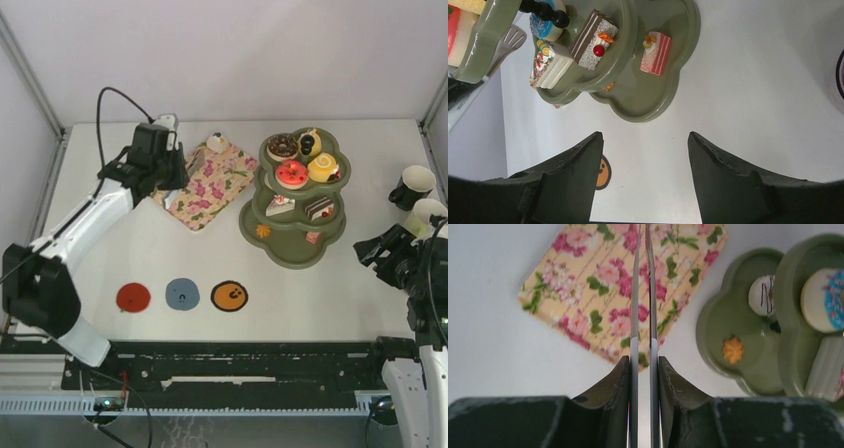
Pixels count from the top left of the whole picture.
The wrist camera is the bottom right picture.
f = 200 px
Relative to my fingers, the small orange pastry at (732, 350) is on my right.
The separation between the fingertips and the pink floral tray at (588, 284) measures twenty centimetres.
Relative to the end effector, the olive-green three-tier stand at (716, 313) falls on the right.
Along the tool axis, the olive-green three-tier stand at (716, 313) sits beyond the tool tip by seventeen centimetres.
